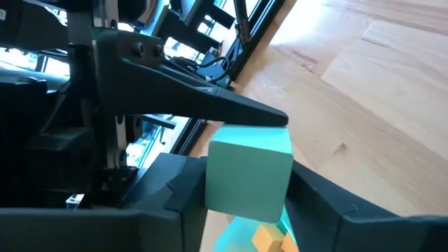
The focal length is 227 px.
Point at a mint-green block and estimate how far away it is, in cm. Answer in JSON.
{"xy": [250, 171], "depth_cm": 8.2}
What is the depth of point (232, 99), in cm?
9.8
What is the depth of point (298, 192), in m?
0.082
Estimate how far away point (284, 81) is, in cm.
35.6
